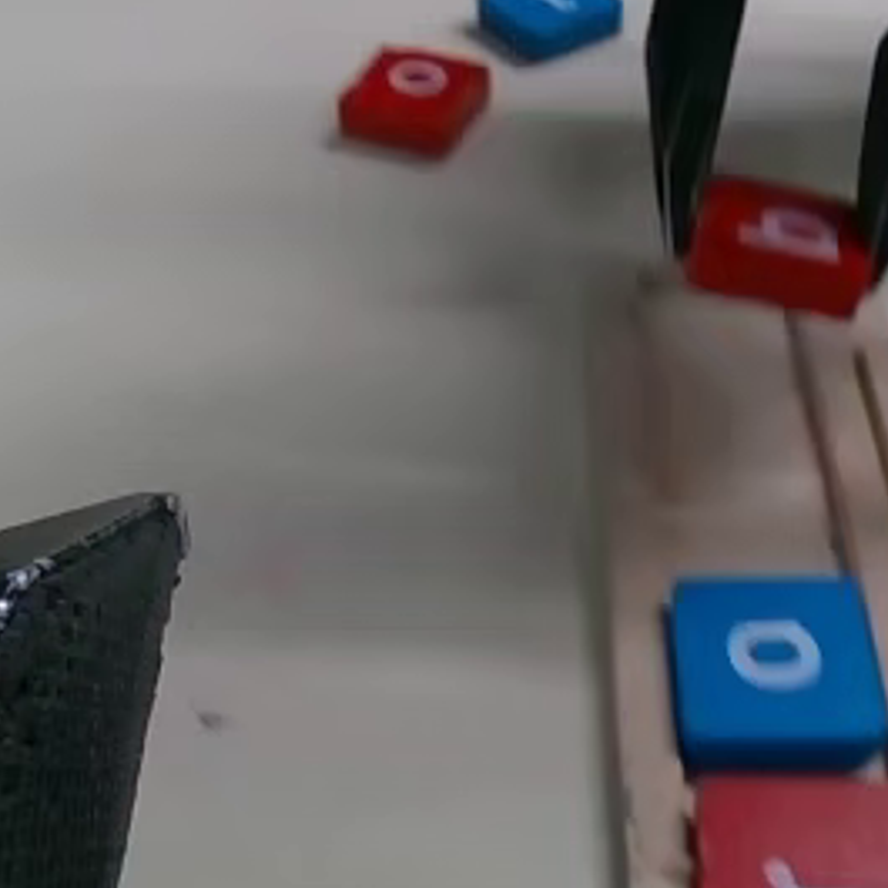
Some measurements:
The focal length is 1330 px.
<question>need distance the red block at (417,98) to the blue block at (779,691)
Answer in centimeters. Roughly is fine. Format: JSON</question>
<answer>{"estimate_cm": 19}</answer>
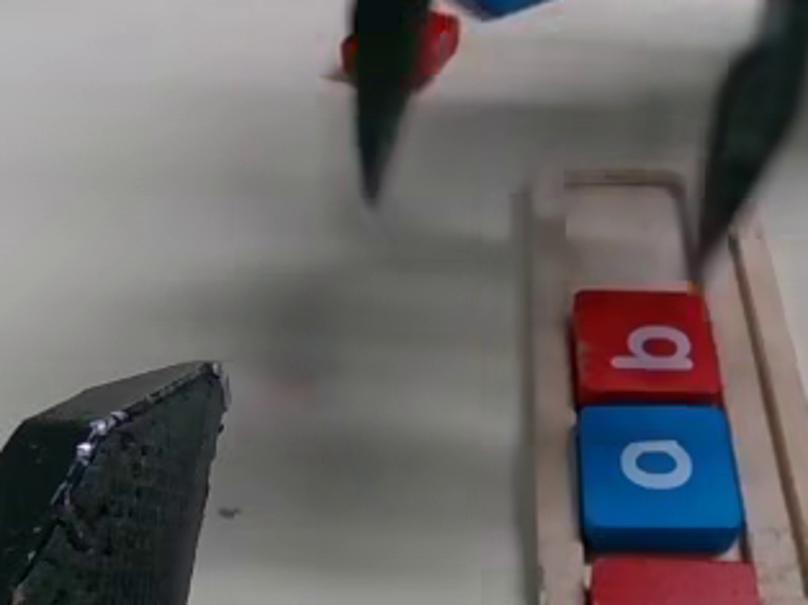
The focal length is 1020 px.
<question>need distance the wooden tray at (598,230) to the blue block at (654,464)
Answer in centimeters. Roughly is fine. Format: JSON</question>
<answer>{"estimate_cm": 8}</answer>
